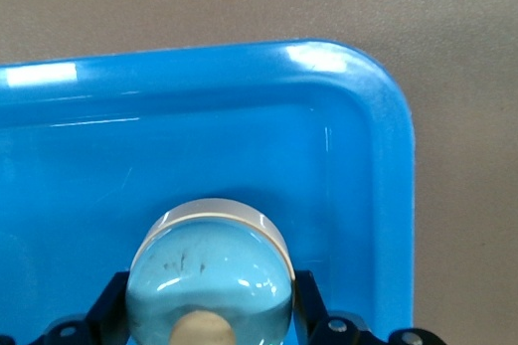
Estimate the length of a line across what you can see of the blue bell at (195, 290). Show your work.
Physical span ≈ 5.6 cm
Edge pixels: (126, 290), (293, 290)
Span in pixels = 293 - 126 = 167 px
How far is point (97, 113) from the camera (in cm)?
15.9
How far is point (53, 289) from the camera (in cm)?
17.7
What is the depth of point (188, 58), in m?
0.13
